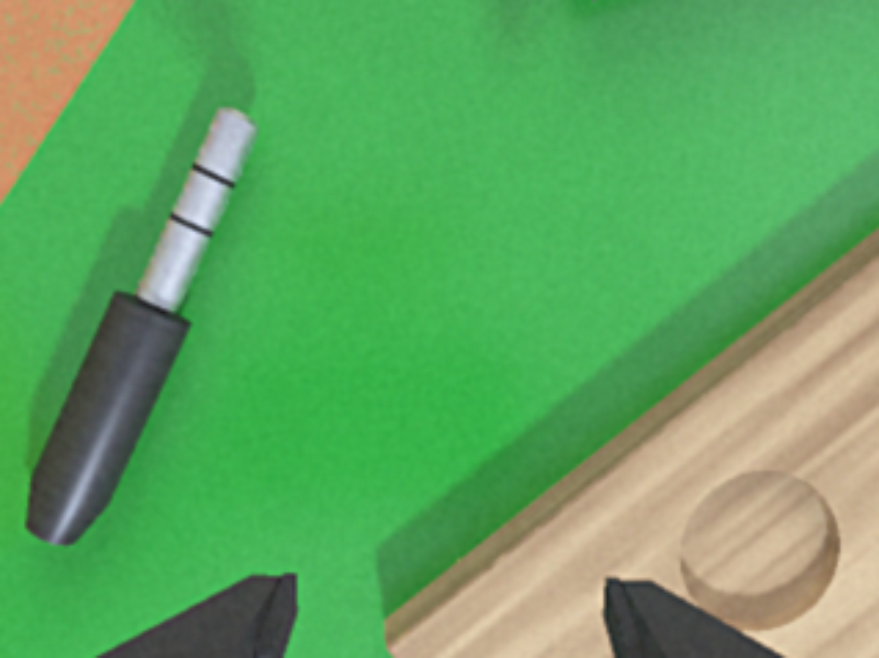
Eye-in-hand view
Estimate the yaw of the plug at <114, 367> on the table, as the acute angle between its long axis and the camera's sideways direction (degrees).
64°
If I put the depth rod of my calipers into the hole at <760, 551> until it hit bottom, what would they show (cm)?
0.4 centimetres
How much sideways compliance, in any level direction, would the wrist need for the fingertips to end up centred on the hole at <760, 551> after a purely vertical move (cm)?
5.1 centimetres
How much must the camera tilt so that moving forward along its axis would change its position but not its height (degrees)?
84°
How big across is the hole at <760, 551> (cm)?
2.5 centimetres
